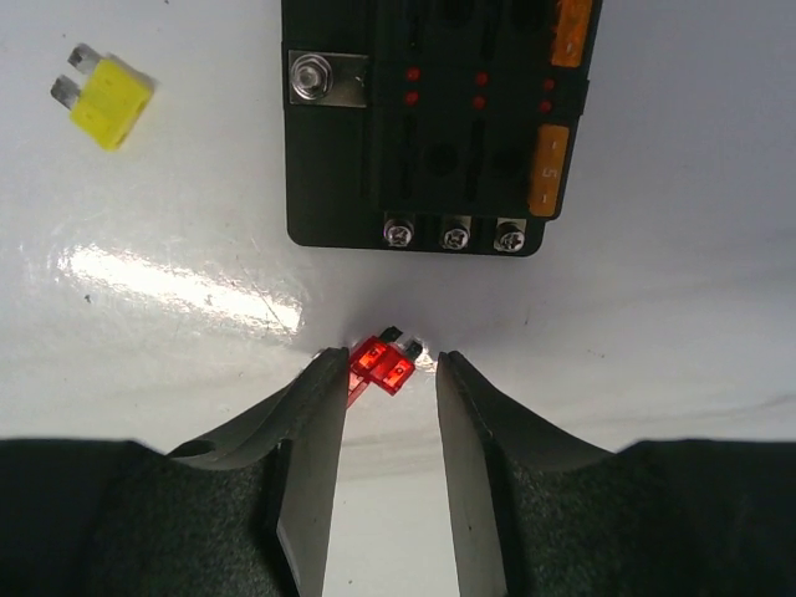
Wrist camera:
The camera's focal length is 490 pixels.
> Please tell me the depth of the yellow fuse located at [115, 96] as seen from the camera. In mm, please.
118 mm
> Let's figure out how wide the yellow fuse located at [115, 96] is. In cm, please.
2.0 cm
